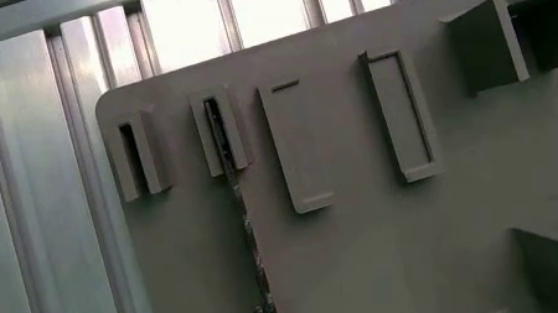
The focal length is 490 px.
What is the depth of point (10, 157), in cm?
23.0
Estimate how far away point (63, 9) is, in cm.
23.0
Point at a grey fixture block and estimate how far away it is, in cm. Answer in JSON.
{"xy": [533, 29], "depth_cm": 20.7}
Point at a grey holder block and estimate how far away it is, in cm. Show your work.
Position in the image: (393, 81)
Endpoints: (384, 52), (425, 177)
Size in the image = √((425 − 384)² + (177 − 52)²) = 132 px
True size ≈ 5.5 cm
Depth = focal length × true size ÷ size in the image = 490 × 5.5 ÷ 132 = 20.4 cm
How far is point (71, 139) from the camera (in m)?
0.228
